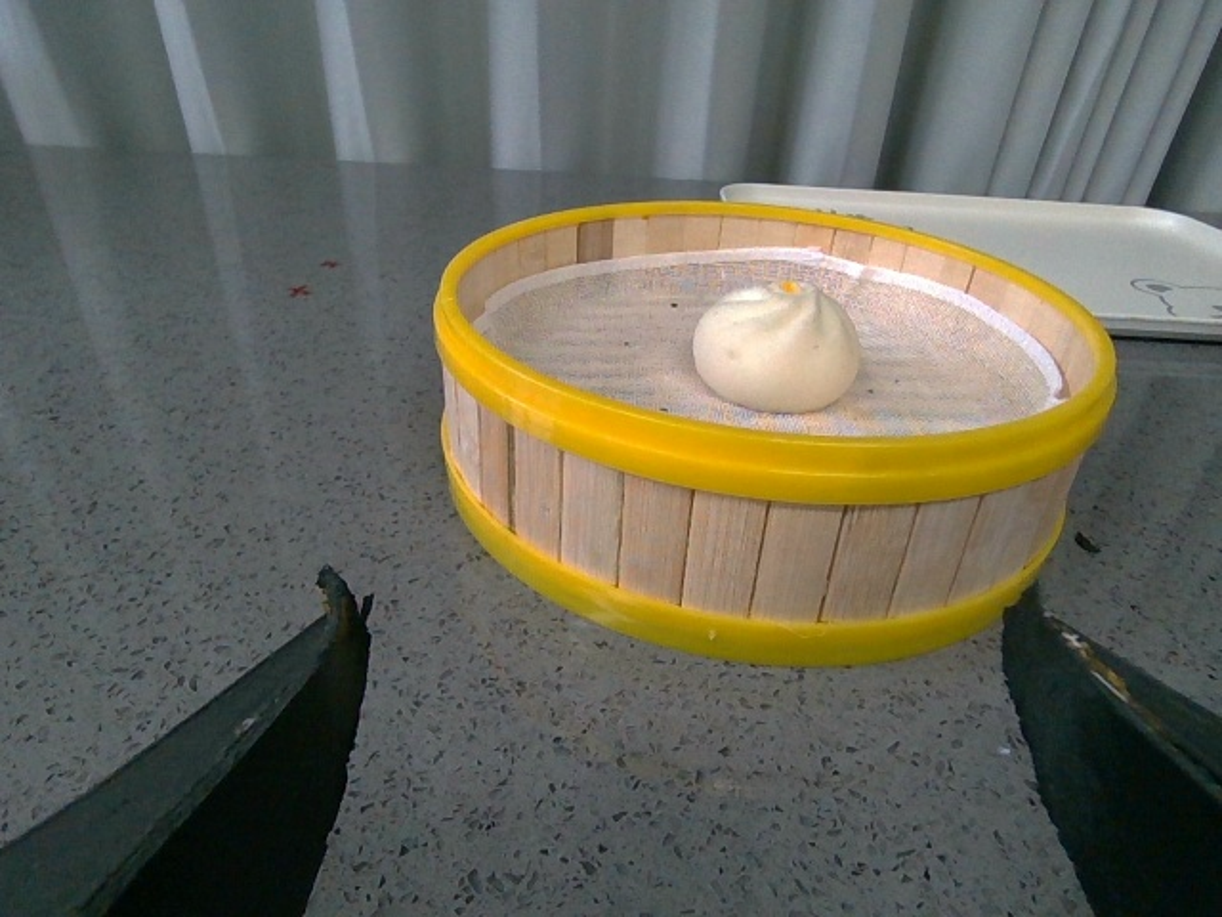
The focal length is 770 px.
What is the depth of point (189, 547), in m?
0.229
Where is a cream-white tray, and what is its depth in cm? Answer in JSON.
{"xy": [1159, 262], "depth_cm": 55.7}
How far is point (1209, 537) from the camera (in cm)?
26.2
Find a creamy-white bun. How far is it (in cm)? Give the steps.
Position in the image: (774, 348)
Opposite edges: (694, 346), (860, 346)
Span in the image = 860 - 694 = 166 px
Actual span ~ 5.7 cm
Depth = focal length * actual span / span in the image = 770 * 5.7 / 166 = 26.4 cm
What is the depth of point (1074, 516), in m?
0.270
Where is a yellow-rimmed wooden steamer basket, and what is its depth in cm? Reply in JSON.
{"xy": [715, 539], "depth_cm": 18.3}
